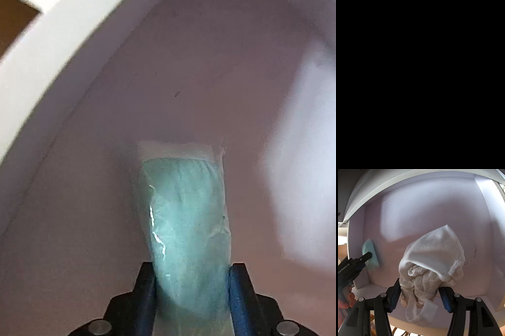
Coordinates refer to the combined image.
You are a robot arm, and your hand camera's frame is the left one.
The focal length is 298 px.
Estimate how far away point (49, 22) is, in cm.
7.3
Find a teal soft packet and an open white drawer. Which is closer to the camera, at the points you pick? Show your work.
Teal soft packet: pixel (190, 213), depth ≈ 11.7 cm
Open white drawer: pixel (26, 50), depth ≈ 7.1 cm
Compare the depths: 7.1 < 11.7
Closer: open white drawer
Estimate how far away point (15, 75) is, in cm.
7.0
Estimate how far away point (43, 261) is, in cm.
13.8
